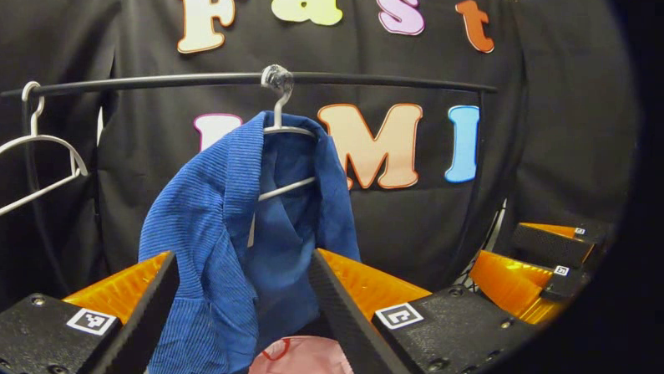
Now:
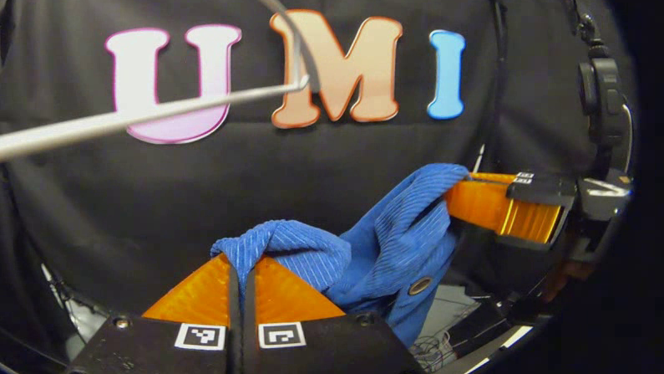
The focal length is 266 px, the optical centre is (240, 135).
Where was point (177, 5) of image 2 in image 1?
[246, 91]
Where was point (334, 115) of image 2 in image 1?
[365, 184]
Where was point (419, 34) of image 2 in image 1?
[439, 110]
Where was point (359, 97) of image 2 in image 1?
[385, 170]
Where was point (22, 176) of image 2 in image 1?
[113, 214]
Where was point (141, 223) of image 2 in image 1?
hidden
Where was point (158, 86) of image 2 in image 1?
hidden
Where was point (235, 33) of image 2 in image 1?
hidden
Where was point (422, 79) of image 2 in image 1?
[440, 149]
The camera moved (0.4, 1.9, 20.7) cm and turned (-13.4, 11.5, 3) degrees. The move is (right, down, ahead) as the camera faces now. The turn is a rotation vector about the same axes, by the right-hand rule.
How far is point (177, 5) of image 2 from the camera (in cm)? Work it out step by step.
Match in image 1: (246, 91)
Lens distortion: too large to triangulate
Depth by eye: about 54.1 cm
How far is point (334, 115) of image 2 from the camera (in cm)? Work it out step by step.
Match in image 1: (365, 184)
Lens distortion: too large to triangulate
Depth by eye: about 58.2 cm
